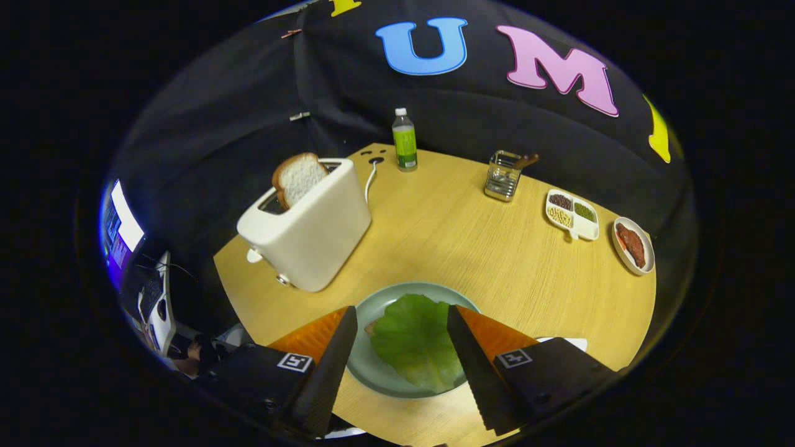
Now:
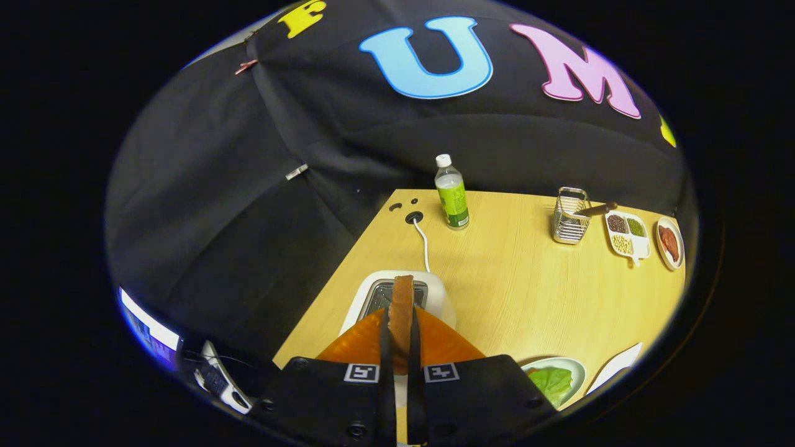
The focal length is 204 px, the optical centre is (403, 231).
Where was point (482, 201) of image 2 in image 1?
[437, 159]
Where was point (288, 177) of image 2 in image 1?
[291, 119]
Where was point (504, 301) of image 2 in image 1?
[413, 223]
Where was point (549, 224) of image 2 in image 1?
[485, 181]
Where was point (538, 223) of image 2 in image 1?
[475, 180]
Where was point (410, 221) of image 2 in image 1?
[371, 162]
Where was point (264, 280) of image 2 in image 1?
[241, 202]
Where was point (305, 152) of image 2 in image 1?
[311, 103]
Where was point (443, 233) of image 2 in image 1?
[391, 172]
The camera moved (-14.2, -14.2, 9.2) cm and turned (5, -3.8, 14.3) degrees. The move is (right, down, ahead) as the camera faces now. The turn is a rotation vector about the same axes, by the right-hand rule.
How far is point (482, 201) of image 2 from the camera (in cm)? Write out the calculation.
Same point in image 1: (437, 159)
Lens distortion: too large to triangulate
Depth ≈ 54.9 cm
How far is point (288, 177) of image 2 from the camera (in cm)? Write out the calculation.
Same point in image 1: (291, 119)
Lens distortion: too large to triangulate
Depth ≈ 74.1 cm
